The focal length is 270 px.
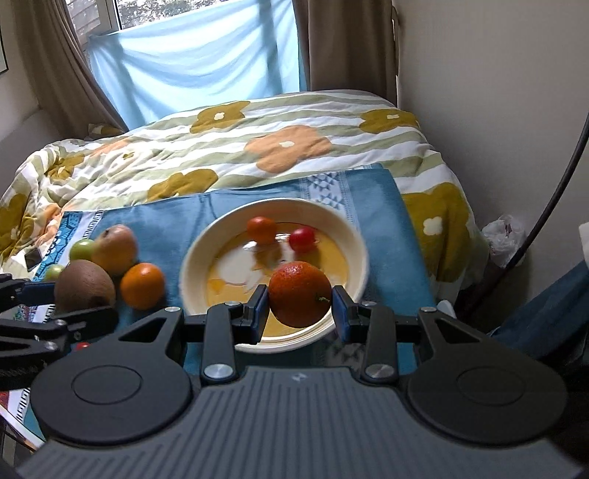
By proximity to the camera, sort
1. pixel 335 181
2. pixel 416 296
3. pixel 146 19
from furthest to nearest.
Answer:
pixel 146 19, pixel 335 181, pixel 416 296

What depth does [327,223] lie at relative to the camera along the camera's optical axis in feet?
1.101

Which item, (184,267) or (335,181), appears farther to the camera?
(335,181)

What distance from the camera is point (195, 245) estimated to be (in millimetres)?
314

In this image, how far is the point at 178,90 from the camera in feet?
4.716

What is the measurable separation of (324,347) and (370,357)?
19.9 centimetres

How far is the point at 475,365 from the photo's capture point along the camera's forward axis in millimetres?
51

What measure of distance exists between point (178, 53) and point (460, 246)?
1686 mm

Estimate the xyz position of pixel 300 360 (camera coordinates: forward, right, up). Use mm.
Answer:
(238, 3, -127)

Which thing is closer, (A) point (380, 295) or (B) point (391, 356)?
(B) point (391, 356)

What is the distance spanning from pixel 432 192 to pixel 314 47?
1.058 meters

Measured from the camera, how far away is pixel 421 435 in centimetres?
3.5

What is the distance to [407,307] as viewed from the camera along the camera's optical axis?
0.254 meters

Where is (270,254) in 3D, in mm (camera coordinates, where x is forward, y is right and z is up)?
(330, -33, -34)

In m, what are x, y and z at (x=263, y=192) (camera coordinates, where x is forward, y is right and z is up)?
(0.431, -0.055, 0.053)

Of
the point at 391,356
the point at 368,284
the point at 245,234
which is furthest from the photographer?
the point at 245,234

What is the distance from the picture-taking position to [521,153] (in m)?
0.560

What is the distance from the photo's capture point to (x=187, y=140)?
3.488 feet

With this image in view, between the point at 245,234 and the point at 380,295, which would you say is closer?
the point at 380,295

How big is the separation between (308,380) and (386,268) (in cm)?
25.8

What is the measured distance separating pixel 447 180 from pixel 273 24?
1.302 meters

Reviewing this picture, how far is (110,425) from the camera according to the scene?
32 mm

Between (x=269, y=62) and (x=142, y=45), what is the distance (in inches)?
31.87
